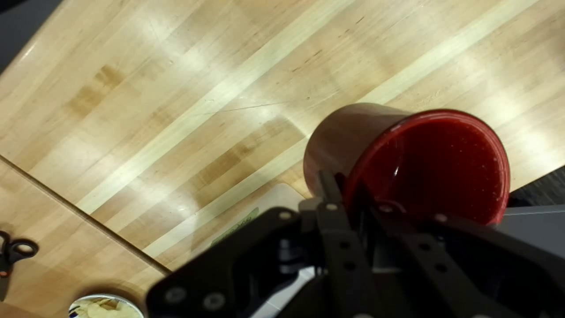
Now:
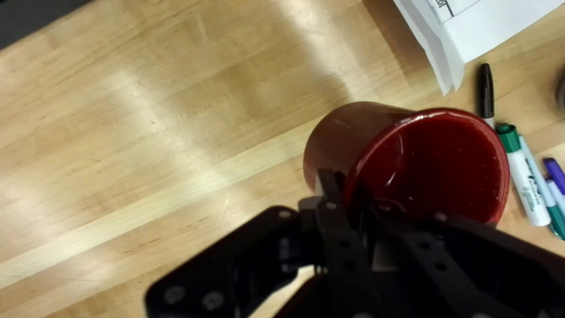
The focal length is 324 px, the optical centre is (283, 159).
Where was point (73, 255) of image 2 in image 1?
[248, 83]
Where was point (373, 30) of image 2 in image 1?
out of view
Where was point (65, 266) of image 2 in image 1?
[243, 95]
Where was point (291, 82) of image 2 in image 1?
out of view
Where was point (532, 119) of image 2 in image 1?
out of view
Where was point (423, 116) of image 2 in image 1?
moved
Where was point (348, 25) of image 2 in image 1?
out of view
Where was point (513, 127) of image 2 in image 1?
out of view
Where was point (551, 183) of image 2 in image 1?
out of view
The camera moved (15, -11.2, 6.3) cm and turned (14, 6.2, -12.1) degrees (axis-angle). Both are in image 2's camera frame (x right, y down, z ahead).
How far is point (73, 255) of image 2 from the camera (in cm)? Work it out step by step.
Same point in image 1: (248, 83)
Lens distortion: small
Corrected for the turn = (248, 83) rotated by (-14, -6.2, 12.1) degrees = (222, 153)
Parallax in x = 222 - 73 = 149 px
Pixels from centre = 222 - 283 = -61 px
Depth = (focal length * move right - pixels from centre * move ahead) / parallax = (324 * 15 - (-61) * 6.3) / 149 = (4860 - (-384.3)) / 149 = 5244.3 / 149 = 35.2 cm
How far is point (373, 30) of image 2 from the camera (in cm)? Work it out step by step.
Same point in image 1: out of view, so can't triangulate
Estimated depth ~ 29.2 cm
